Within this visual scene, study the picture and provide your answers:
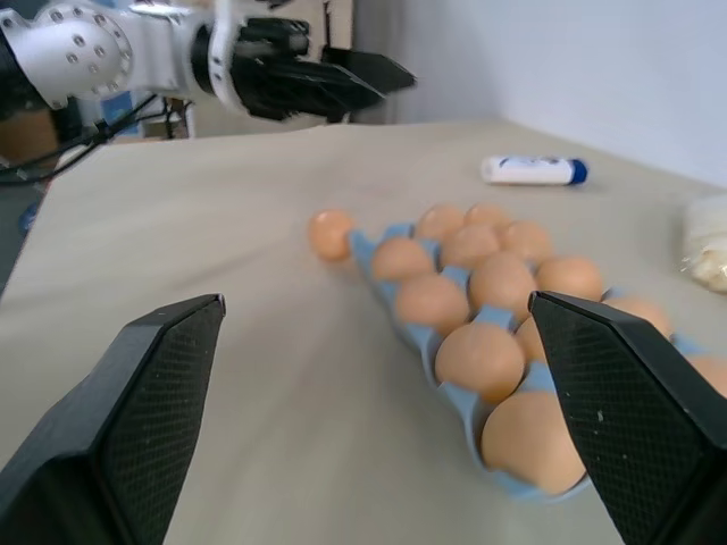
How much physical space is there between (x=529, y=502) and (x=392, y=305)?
12.2 cm

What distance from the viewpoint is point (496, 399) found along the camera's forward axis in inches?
8.17

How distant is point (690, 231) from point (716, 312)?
0.382 ft

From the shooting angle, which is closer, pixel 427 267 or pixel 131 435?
pixel 131 435

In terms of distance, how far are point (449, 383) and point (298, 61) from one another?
223 millimetres

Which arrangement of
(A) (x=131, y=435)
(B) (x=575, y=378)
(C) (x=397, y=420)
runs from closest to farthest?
(A) (x=131, y=435) < (B) (x=575, y=378) < (C) (x=397, y=420)

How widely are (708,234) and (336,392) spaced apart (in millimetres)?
360

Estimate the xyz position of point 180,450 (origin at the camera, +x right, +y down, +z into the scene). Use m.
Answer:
(-0.030, 0.031, 0.076)

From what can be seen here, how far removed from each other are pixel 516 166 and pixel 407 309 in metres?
0.374

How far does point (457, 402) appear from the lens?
20.3 cm

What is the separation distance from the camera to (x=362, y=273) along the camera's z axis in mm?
360

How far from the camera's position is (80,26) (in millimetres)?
273

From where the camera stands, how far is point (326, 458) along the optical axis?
0.208 m

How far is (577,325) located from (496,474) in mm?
120

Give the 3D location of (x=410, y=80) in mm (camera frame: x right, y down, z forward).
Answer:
(38, -135, 319)

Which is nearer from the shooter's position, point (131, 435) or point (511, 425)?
point (131, 435)

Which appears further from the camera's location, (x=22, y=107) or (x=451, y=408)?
(x=22, y=107)

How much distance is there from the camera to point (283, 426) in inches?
8.77

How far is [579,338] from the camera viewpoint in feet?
0.274

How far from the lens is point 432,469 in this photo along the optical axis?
206mm

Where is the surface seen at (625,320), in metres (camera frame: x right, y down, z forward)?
(0.046, 0.009, 0.077)

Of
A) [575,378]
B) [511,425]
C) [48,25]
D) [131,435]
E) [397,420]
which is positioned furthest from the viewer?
[48,25]

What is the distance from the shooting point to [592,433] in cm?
7.8
